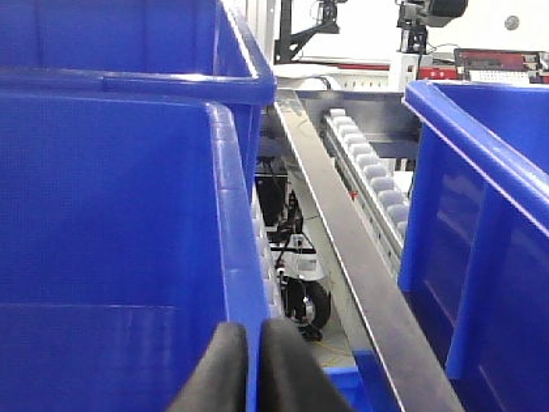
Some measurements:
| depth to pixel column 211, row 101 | 42.4 cm |
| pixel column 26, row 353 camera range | 41.0 cm |
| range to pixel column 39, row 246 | 43.5 cm |
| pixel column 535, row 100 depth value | 48.0 cm |
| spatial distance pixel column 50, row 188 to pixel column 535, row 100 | 34.9 cm |
